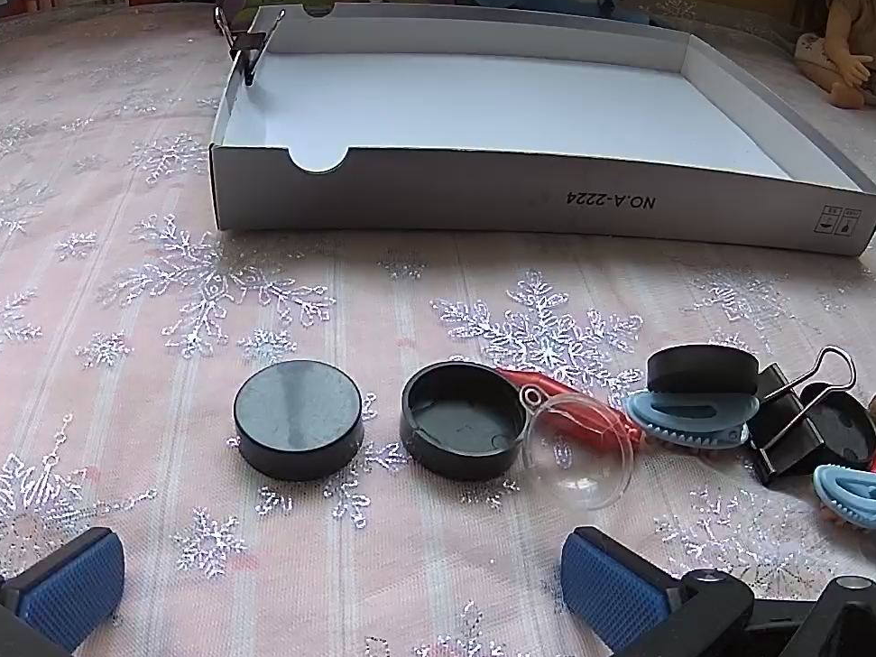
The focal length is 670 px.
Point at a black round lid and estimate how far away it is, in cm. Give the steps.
Pixel: (298, 414)
Edge pixels: (235, 420), (361, 420)
Size in pixels = 361 - 235 = 126 px
True size ≈ 3.1 cm
Depth = focal length × true size / size in pixels = 670 × 3.1 / 126 = 16.5 cm
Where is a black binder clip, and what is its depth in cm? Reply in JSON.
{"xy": [804, 427], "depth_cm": 15.9}
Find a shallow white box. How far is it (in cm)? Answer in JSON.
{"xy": [373, 117], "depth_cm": 31.7}
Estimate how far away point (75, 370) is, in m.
0.192
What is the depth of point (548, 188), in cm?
22.8
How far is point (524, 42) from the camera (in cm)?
39.4
